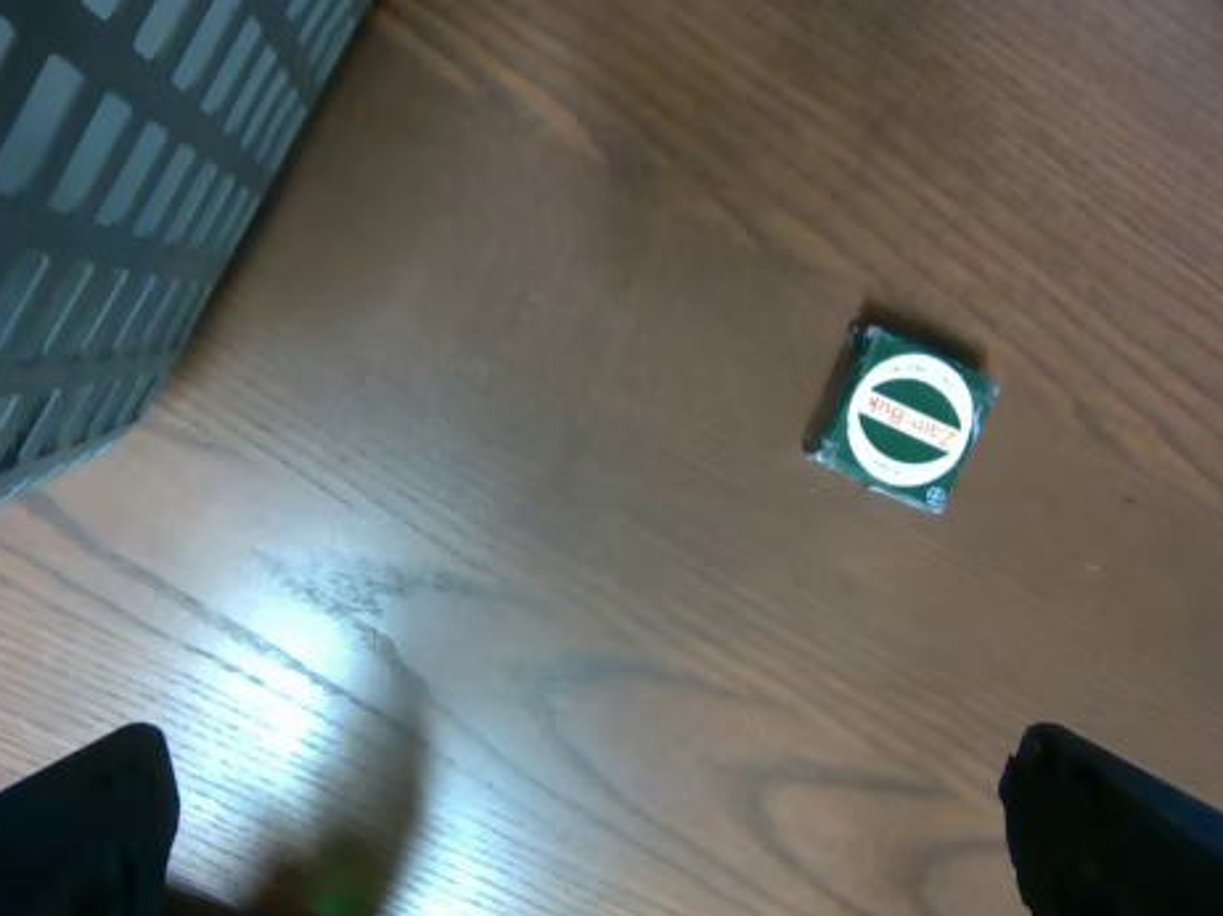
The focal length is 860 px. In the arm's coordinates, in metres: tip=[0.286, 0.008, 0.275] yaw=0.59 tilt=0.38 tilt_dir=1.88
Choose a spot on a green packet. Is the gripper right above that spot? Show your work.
Green packet: pixel (901, 422)
Where the gripper would land: (508, 490)
Offset right in the picture ~ 0.163 m
Offset up in the picture ~ 0.033 m
Picture right, in the arm's axes = (cos(yaw), sin(yaw)) = (cos(0.59), sin(0.59)) = (0.831, 0.556)
Picture up, in the arm's axes = (-sin(yaw), cos(yaw)) = (-0.556, 0.831)
Move = offset right * picture right + offset up * picture up = 0.163 * (0.831, 0.556) + 0.033 * (-0.556, 0.831) = (0.117, 0.118) m
New position = tip + move = (0.286, 0.008) + (0.117, 0.118) = (0.403, 0.126) m
Distance to move = sqrt(0.117**2 + 0.118**2) = 0.166 m
Lined up (within 0.02 m)? 0.166 >= 0.02, so no
